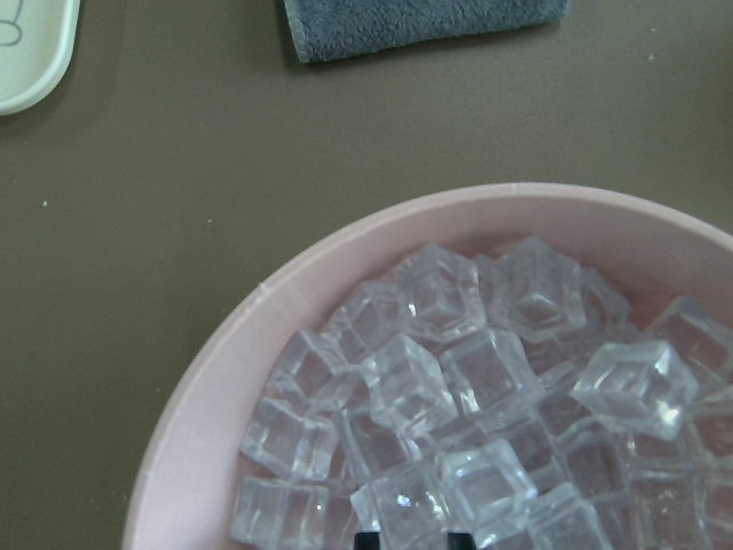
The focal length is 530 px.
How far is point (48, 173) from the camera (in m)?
0.239
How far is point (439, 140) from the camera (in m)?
0.236
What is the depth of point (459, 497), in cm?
16.8
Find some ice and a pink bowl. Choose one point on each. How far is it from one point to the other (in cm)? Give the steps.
Ice: at (637, 386), depth ≈ 15.9 cm
Pink bowl: at (655, 251), depth ≈ 14.2 cm
Difference in the image plane ≈ 4.0 cm
Depth difference = 15.9 - 14.2 = 1.7 cm
Straight-line distance = √(difference in the image plane² + depth difference²) = √(4.0² + 1.7²) = 4.3 cm
